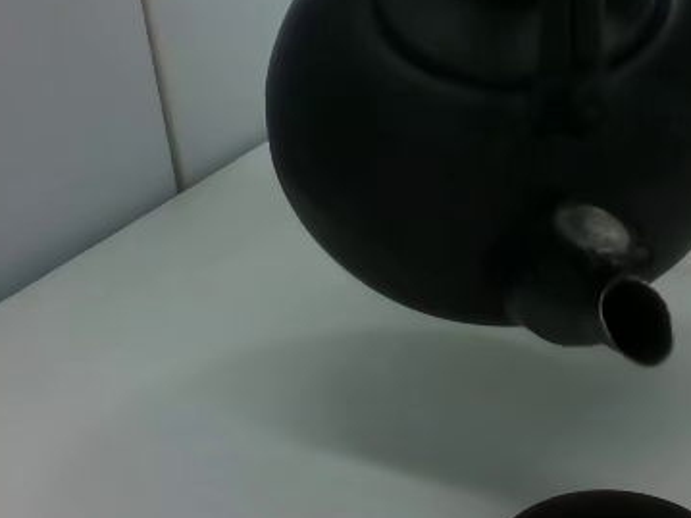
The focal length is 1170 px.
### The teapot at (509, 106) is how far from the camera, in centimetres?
From where the picture was taken, the teapot at (509, 106) is about 24.7 centimetres away.

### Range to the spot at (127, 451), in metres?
Seen from the camera, the spot at (127, 451) lies at a depth of 0.360 metres.

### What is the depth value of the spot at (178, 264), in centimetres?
The range from the camera to the spot at (178, 264) is 47.8 centimetres.

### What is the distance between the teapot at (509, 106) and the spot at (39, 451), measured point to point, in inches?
From the teapot at (509, 106) to the spot at (39, 451) it is 7.9 inches.

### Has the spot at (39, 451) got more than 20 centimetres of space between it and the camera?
yep

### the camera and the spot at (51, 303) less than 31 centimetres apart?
nope

